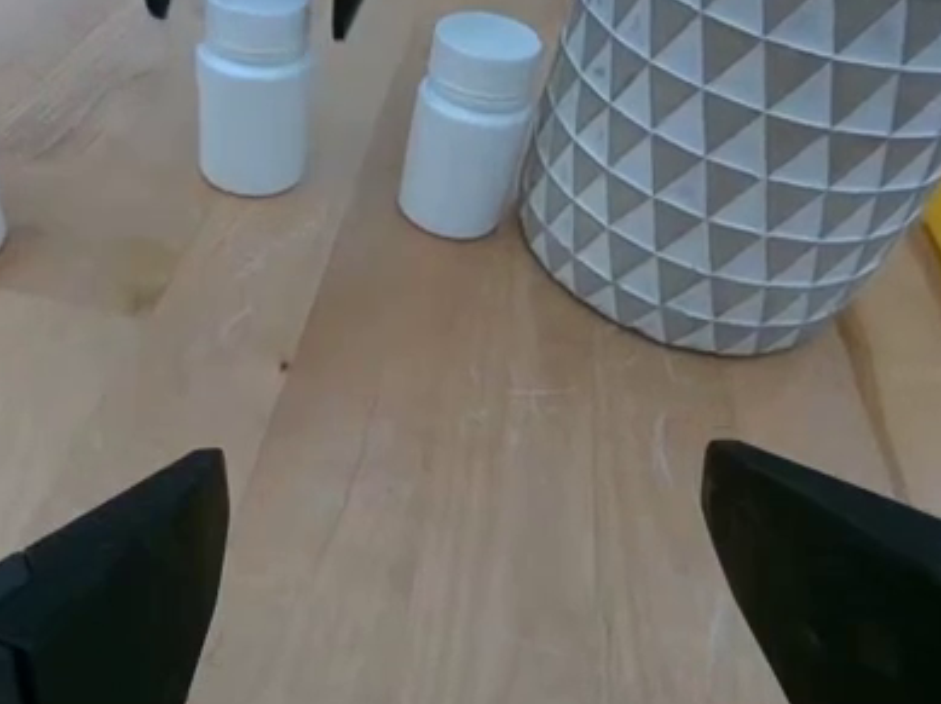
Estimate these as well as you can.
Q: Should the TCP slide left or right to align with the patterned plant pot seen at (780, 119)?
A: right
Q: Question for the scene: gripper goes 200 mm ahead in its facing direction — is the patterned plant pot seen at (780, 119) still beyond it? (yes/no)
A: No.
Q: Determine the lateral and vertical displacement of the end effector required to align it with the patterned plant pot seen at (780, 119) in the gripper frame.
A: Right 92 mm / up 38 mm.
